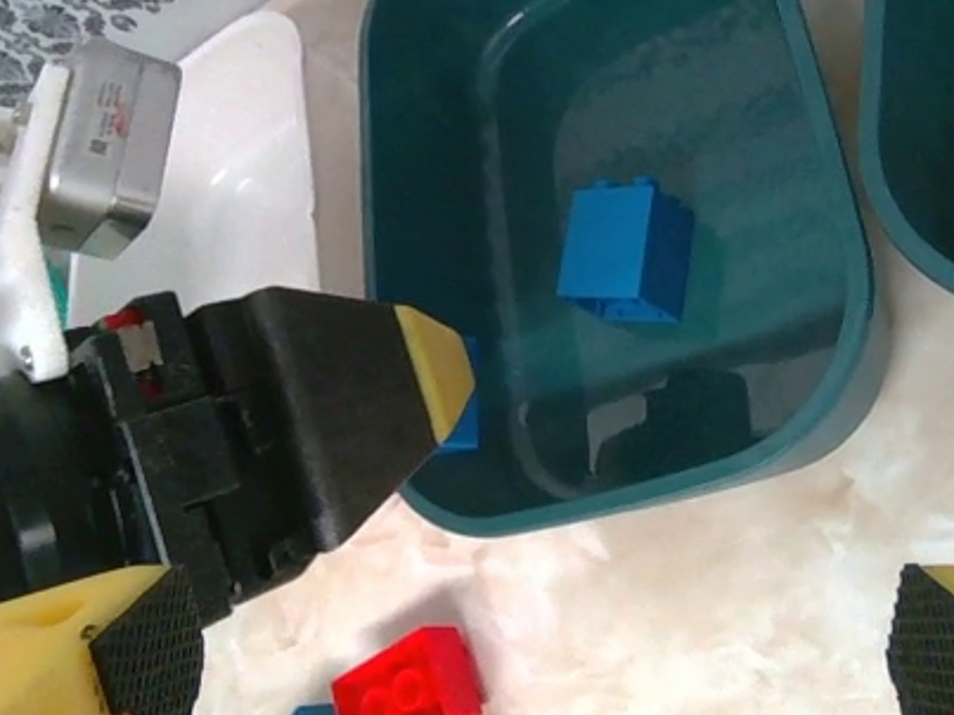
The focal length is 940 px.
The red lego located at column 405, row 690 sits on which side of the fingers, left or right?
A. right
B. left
B

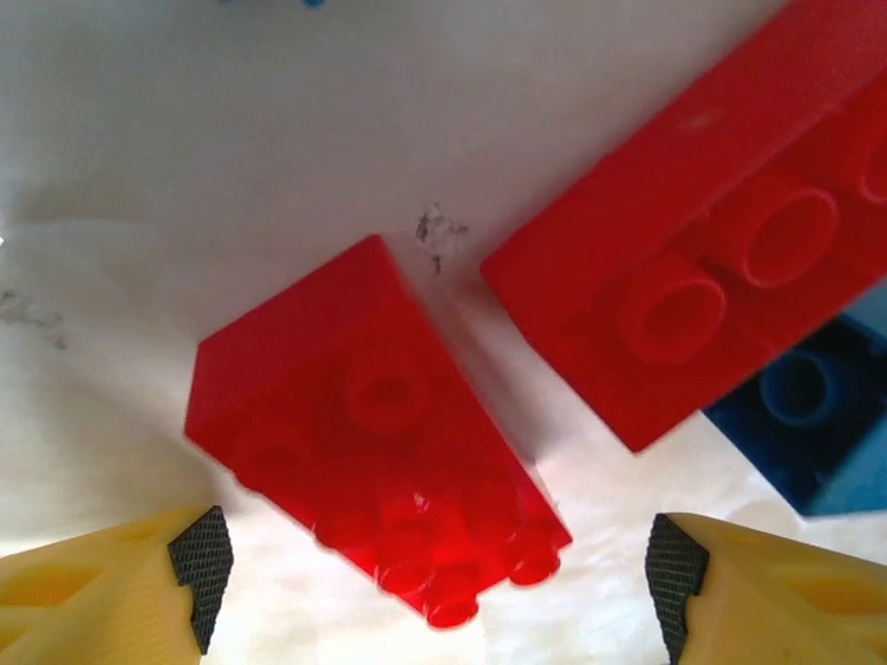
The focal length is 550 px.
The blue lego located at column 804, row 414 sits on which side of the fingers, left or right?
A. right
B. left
A

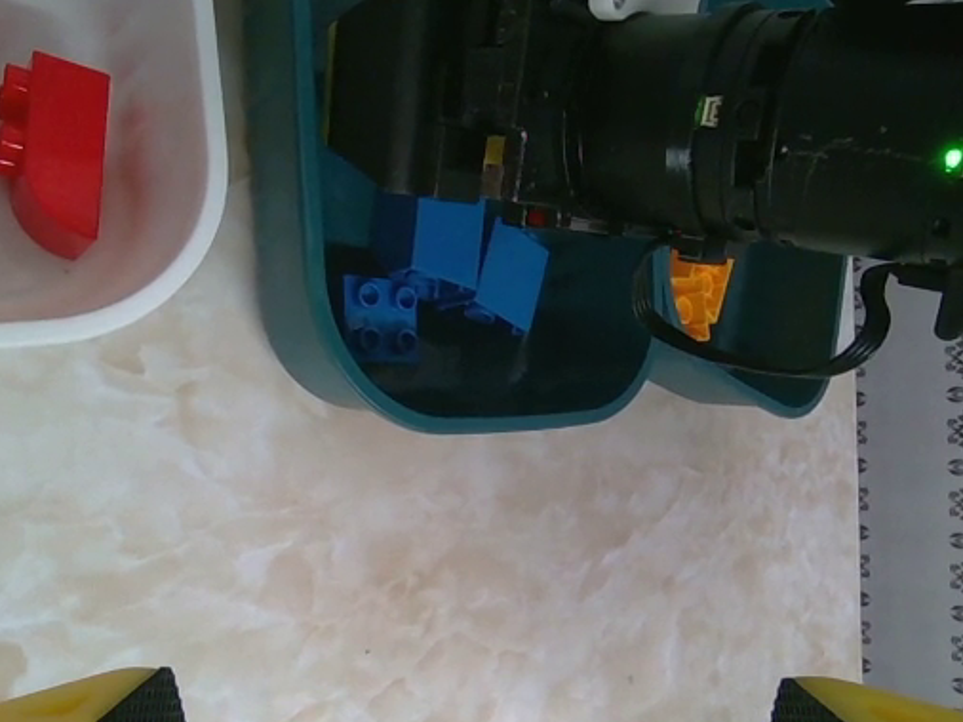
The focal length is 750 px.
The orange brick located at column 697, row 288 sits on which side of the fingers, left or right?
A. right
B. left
A

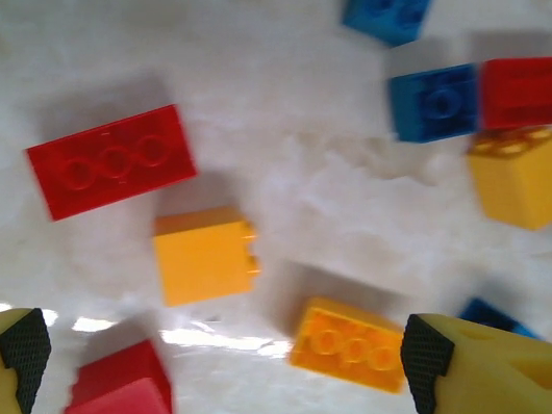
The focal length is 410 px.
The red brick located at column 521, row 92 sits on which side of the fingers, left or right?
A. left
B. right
B

